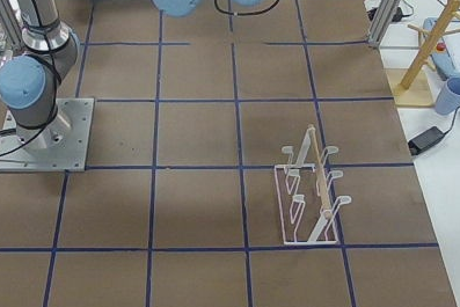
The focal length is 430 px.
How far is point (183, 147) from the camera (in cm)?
121.2
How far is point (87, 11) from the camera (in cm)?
149.8
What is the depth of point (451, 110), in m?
1.352
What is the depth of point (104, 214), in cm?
111.1
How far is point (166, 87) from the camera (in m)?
1.318
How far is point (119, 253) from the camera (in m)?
1.056
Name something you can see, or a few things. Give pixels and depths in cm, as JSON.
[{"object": "black power adapter", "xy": [428, 138], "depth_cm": 129.0}, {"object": "white wire cup rack", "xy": [308, 205], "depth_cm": 110.7}, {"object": "wooden mug tree stand", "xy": [411, 86], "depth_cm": 139.9}, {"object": "blue cup on desk", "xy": [455, 89], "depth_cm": 130.7}]
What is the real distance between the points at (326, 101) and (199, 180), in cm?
47.3
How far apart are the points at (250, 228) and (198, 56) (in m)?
0.626
